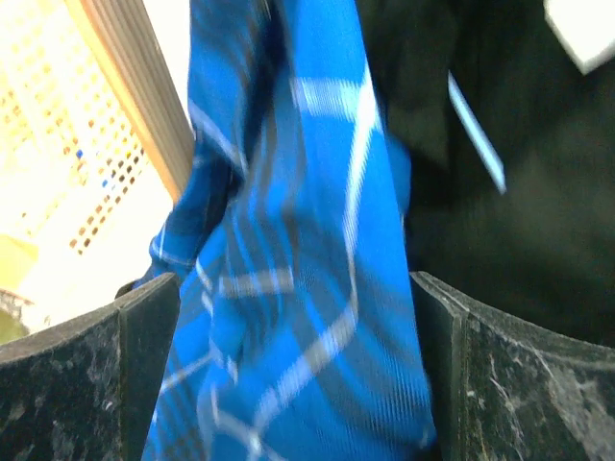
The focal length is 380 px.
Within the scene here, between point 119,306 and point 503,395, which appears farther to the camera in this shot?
point 119,306

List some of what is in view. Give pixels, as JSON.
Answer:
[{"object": "shirt", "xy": [288, 288]}]

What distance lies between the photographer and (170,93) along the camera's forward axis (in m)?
0.28

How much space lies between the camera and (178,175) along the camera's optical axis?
32.6cm

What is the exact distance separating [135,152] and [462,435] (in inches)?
24.43

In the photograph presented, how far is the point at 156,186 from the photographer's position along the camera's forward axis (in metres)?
0.64

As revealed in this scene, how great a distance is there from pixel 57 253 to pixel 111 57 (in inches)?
15.06

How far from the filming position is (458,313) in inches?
3.90

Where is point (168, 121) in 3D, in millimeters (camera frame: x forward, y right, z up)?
(291, -109, 86)

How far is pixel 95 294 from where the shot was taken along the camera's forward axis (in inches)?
21.34

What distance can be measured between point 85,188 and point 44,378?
61.2cm

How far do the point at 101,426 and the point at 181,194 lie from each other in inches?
10.80

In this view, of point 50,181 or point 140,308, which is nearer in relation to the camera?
point 140,308

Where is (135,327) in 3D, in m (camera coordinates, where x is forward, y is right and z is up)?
(0.109, -0.050, -0.027)

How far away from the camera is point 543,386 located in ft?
0.21

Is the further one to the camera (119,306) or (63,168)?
(63,168)

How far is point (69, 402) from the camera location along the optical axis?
78 millimetres

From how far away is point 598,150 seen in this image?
129 mm
